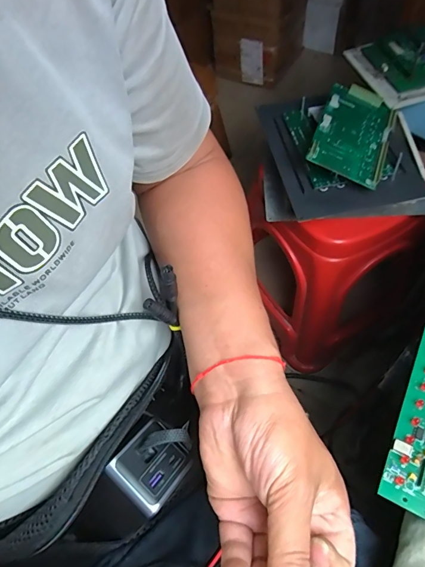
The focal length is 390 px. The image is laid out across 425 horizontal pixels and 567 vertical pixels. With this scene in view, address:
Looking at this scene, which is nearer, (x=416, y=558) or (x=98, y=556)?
(x=416, y=558)

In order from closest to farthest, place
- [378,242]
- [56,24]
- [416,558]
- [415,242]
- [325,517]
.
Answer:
1. [56,24]
2. [325,517]
3. [416,558]
4. [378,242]
5. [415,242]

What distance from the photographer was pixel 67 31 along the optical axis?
182 millimetres

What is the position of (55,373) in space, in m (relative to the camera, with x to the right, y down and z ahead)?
(-0.102, 0.059, 0.265)

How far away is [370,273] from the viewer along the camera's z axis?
980 mm

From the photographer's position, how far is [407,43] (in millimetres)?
689

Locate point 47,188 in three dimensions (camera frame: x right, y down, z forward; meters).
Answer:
(-0.082, -0.048, 0.199)

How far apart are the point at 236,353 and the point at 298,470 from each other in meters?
0.079

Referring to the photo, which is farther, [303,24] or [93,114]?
[303,24]

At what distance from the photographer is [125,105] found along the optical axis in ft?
0.741

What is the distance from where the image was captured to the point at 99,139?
0.214m

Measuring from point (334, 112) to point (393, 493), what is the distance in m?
0.552

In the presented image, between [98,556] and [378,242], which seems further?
[378,242]

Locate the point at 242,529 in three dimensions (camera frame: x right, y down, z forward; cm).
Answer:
(1.9, 14.9, 24.1)

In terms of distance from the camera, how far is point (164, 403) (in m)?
0.352

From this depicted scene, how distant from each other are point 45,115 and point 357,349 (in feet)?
3.509

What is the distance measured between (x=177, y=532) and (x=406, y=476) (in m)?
0.195

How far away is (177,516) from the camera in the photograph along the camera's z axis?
34.8 centimetres

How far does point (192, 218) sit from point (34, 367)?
148mm

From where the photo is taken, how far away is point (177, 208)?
1.028 feet

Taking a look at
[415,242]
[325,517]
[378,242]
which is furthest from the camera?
[415,242]

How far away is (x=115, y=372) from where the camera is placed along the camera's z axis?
10.97 inches

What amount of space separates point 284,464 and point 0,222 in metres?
0.192
